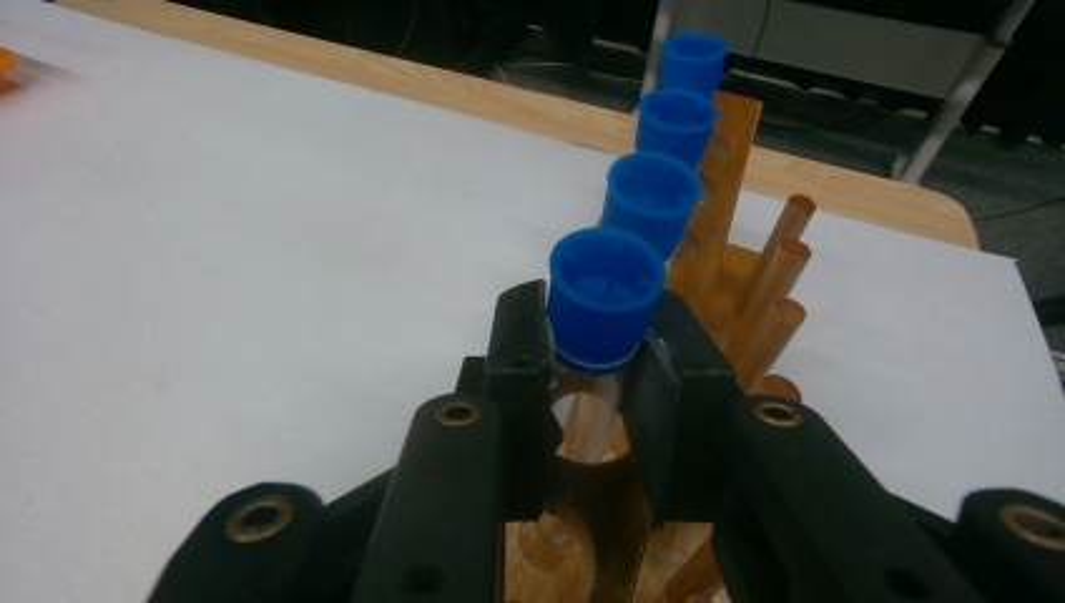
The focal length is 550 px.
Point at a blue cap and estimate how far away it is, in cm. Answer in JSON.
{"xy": [609, 272], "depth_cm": 8.0}
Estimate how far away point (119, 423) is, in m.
0.194
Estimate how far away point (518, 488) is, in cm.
8.0
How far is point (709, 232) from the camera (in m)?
0.151
